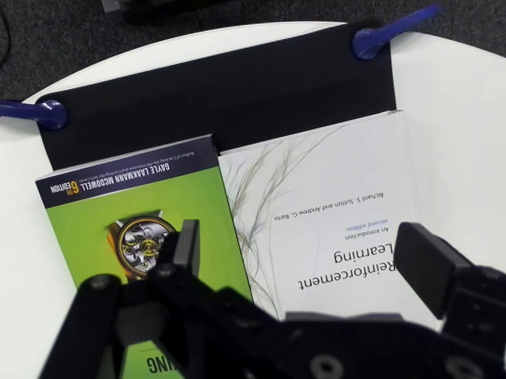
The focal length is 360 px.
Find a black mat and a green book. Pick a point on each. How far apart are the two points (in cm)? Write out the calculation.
Black mat: at (220, 100), depth ≈ 37.6 cm
Green book: at (141, 202), depth ≈ 35.1 cm
Difference across the image ≈ 13.1 cm
Depth difference = 37.6 - 35.1 = 2.5 cm
Total distance = sqrt(difference across the image^2 + depth difference^2) = sqrt(13.1^2 + 2.5^2) = 13.3 cm
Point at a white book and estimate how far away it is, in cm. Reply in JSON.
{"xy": [315, 208], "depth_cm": 35.8}
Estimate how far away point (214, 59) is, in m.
0.367
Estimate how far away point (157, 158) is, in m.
0.341
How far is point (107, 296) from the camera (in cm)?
10.2
